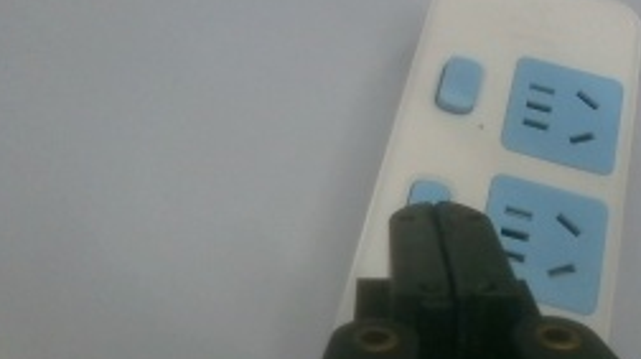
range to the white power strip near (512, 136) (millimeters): 168
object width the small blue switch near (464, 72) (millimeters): 13
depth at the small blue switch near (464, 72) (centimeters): 17.3
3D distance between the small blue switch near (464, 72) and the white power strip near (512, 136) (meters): 0.026
